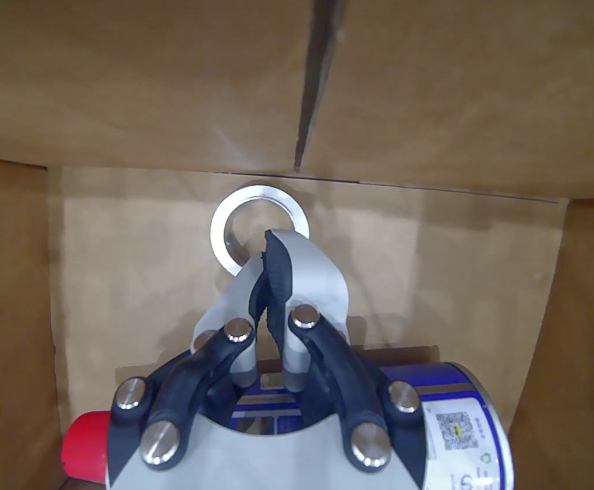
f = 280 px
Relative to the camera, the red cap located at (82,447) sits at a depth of 12.1cm.
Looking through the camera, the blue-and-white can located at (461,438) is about 10.2cm away.
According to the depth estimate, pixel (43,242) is 14.7cm from the camera.
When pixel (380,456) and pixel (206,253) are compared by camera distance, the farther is pixel (206,253).
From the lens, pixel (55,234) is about 14.9cm away.
